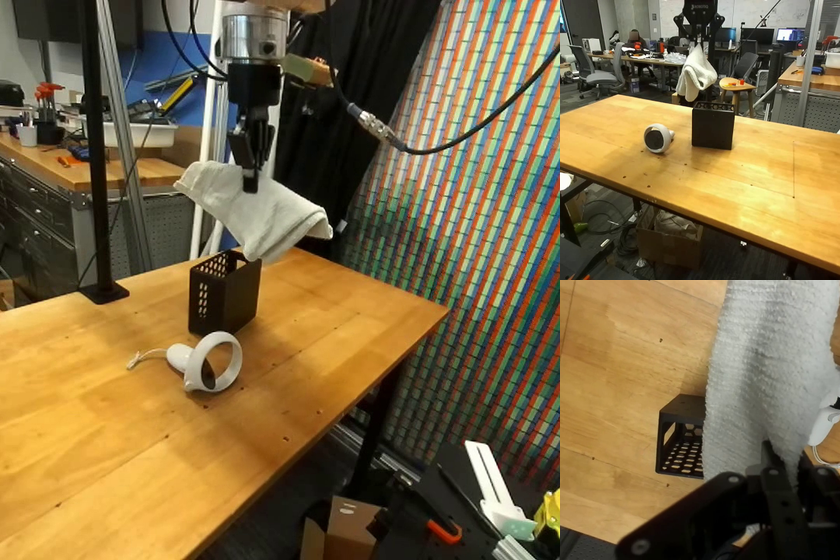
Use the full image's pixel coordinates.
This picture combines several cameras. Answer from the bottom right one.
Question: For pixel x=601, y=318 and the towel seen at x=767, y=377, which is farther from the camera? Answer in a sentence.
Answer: My answer is pixel x=601, y=318.

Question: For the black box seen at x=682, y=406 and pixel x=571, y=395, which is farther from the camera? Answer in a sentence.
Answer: My answer is pixel x=571, y=395.

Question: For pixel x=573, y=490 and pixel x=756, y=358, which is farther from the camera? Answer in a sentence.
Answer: My answer is pixel x=573, y=490.

